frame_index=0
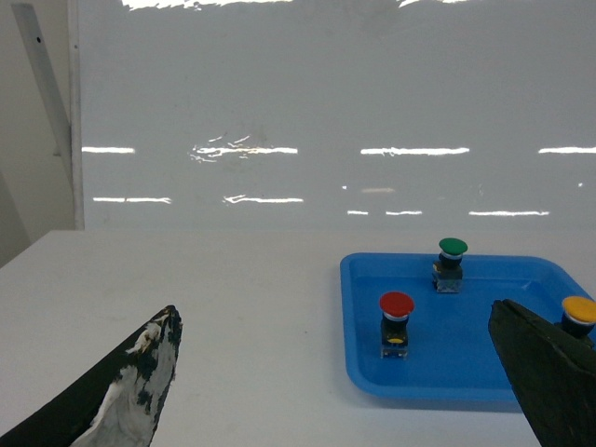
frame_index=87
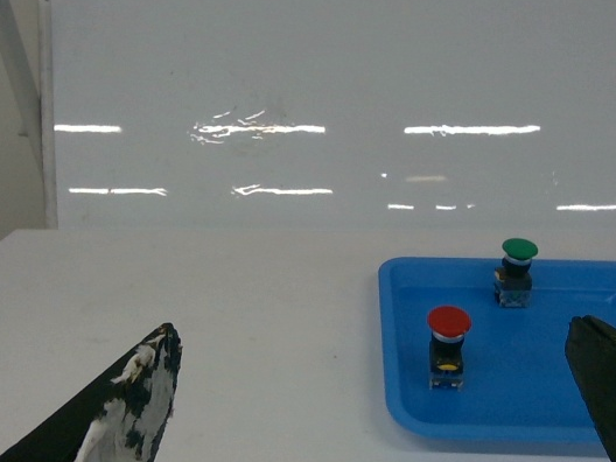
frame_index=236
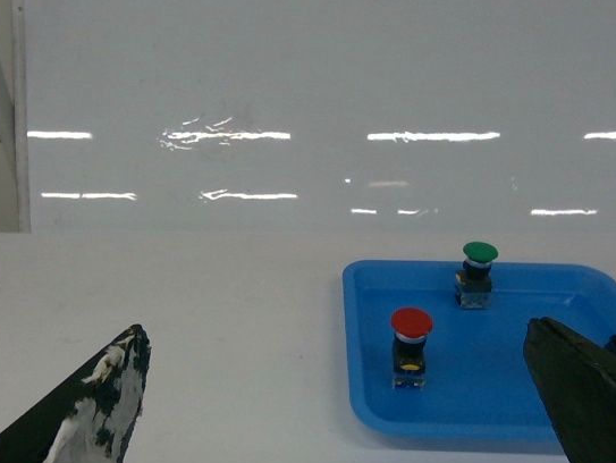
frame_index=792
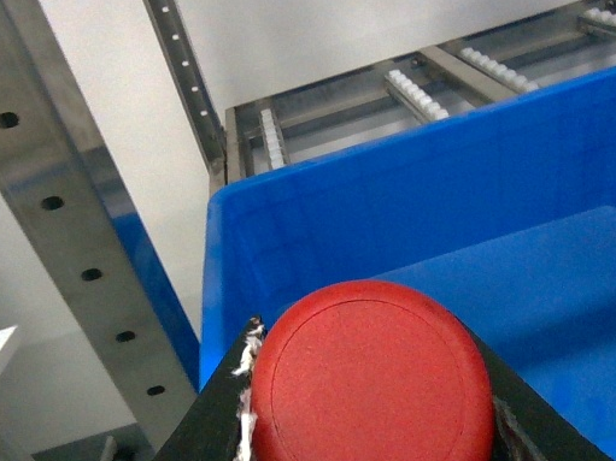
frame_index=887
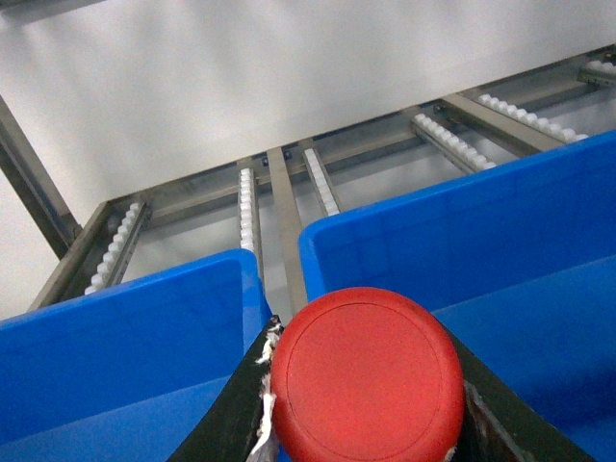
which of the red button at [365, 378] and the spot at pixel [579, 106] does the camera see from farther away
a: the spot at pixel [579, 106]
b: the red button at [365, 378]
a

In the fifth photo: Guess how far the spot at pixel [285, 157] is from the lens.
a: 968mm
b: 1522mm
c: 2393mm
a

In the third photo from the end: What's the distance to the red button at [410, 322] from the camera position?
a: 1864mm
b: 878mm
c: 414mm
c

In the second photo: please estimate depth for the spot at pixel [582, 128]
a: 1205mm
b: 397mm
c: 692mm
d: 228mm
c

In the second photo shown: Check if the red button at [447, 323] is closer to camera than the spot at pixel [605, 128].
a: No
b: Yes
b

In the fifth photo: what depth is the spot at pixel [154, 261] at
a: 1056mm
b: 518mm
a

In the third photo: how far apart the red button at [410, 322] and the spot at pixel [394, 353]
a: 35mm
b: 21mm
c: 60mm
a

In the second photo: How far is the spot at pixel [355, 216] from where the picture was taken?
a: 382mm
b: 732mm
b

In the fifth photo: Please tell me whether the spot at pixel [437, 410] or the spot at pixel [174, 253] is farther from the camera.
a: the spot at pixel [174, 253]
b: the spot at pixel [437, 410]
a

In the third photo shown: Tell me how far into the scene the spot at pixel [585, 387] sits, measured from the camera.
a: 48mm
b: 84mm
b

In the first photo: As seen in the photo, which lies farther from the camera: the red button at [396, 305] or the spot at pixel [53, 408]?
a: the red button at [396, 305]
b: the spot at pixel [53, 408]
a

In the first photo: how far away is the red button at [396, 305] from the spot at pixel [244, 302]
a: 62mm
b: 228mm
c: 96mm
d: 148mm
b

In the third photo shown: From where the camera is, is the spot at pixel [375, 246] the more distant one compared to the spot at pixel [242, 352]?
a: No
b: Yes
b

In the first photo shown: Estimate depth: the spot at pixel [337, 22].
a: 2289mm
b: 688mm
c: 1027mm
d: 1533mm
b

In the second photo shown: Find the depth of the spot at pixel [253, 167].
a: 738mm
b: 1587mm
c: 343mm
a

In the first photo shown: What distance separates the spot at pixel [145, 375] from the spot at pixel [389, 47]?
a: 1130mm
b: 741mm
b

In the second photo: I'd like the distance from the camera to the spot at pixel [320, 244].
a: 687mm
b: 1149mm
a

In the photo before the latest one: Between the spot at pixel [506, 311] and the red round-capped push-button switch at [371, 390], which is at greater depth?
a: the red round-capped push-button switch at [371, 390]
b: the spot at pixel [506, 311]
b

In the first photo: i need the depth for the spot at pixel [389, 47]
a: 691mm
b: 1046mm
a

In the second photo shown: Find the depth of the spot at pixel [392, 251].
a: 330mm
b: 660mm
b

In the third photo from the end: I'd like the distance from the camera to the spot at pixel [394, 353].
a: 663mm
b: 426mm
b

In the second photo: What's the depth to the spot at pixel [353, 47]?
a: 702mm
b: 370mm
a

